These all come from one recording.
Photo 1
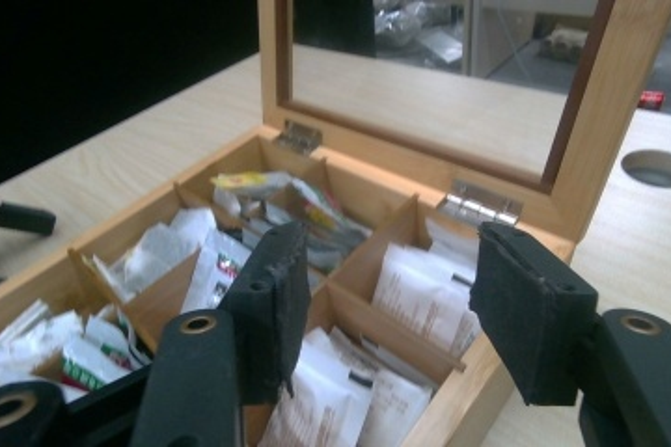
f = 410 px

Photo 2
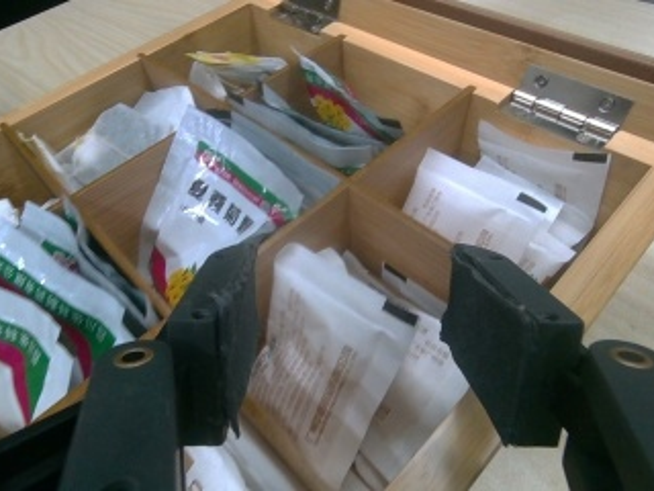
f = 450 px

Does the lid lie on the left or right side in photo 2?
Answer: right
